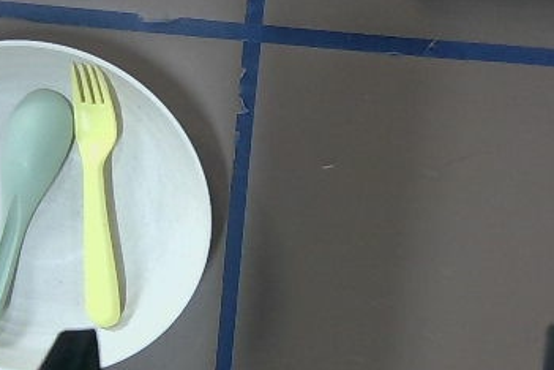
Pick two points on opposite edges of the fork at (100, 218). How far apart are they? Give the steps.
True size ≈ 15.5 cm
Opposite edges: (92, 66), (107, 326)
Size in pixels = sqrt((107 - 92)^2 + (326 - 66)^2) = 260 px
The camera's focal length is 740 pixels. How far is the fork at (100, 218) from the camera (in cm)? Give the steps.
Depth = focal length * true size / size in pixels = 740 * 15.5 / 260 = 44.1 cm
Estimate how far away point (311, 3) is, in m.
0.40
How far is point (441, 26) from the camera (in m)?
0.41
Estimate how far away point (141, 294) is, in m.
0.44
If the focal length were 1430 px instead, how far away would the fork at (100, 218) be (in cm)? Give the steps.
Depth = focal length * true size / size in pixels = 1430 * 15.5 / 260 = 85.2 cm
